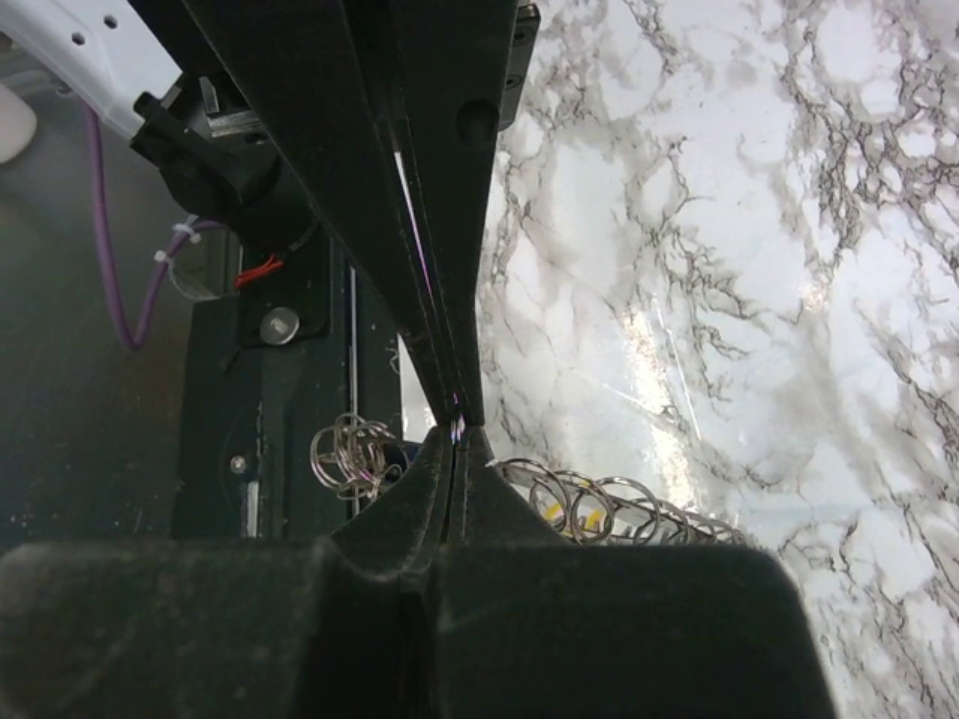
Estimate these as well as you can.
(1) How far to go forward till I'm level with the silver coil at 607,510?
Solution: ~6.7 centimeters
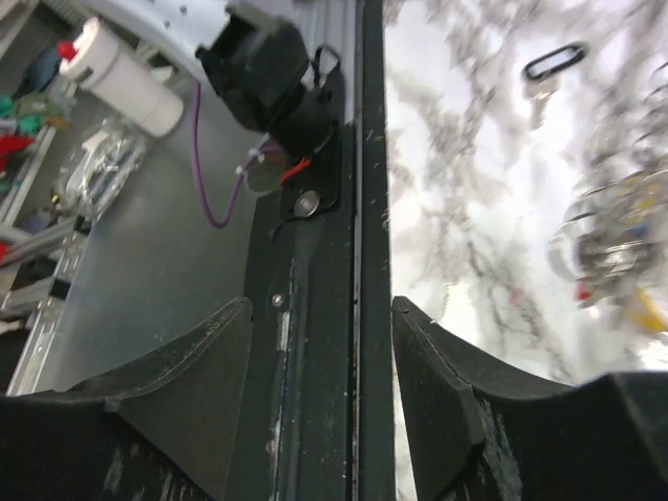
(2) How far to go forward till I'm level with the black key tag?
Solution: ~25.5 centimeters
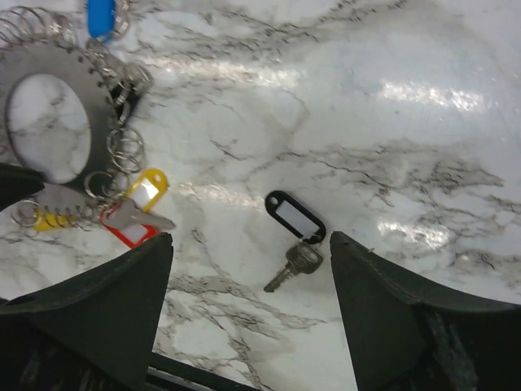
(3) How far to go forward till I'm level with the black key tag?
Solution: ~5.7 centimeters
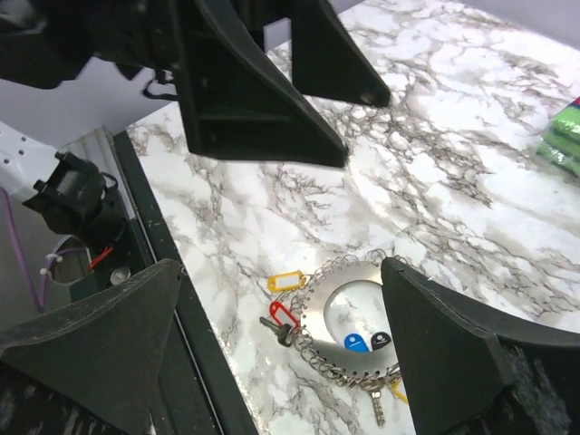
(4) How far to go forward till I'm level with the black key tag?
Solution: ~6.9 centimeters
